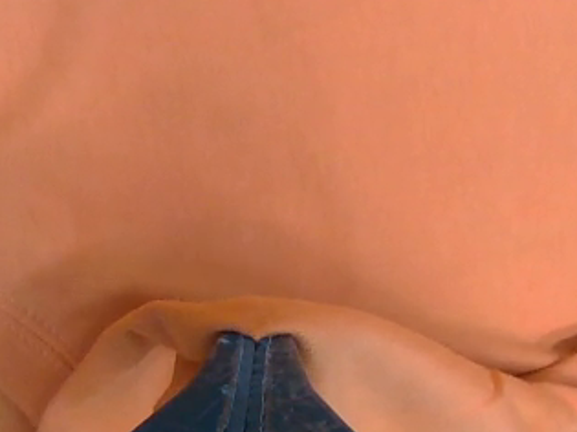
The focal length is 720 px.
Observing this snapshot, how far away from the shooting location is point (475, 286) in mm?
261

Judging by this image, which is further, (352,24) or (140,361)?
(352,24)

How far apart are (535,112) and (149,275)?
146 mm

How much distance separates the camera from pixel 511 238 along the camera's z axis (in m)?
0.26

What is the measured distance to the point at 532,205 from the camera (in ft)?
0.86

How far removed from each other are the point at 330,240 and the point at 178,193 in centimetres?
5.3

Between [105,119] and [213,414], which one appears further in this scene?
[105,119]

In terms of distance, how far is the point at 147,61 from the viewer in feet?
0.66

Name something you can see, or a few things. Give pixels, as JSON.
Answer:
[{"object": "cloth", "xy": [246, 324]}]

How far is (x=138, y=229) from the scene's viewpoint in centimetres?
21.1

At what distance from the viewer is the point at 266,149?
22.0 centimetres

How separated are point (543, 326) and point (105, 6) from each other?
0.20 metres

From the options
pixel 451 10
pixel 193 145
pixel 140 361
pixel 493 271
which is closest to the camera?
pixel 140 361

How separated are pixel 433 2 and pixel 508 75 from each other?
0.127ft

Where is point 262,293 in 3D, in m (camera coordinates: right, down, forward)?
(-0.008, 0.025, 0.230)

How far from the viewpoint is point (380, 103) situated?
23.2 cm

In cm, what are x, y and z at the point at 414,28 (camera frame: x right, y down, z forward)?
(4.0, -5.9, 23.1)

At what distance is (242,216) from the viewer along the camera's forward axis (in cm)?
22.2
